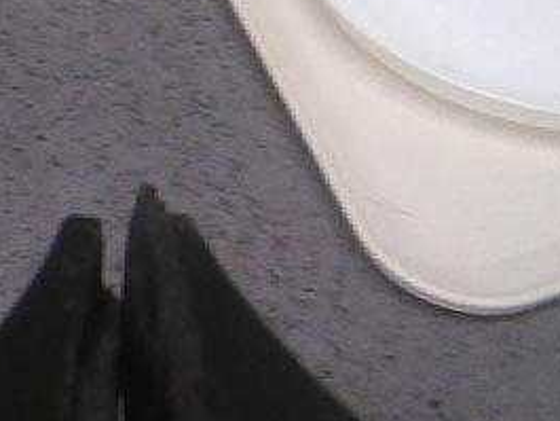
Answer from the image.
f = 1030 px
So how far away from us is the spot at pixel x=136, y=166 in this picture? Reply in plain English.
The spot at pixel x=136, y=166 has a depth from the camera of 32.1 cm.
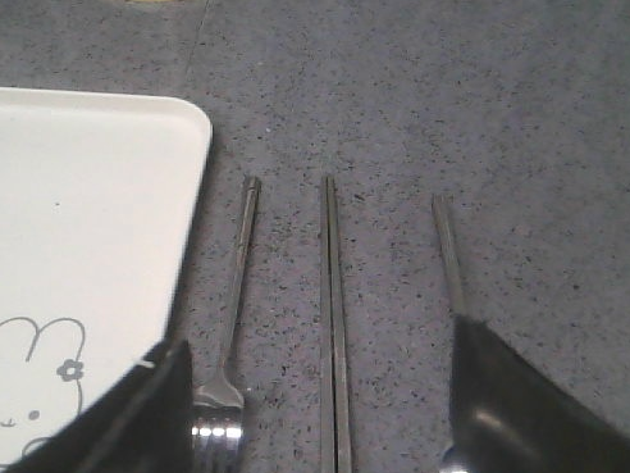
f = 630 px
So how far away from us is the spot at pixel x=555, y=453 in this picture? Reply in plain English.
The spot at pixel x=555, y=453 has a depth from the camera of 7.5 cm.
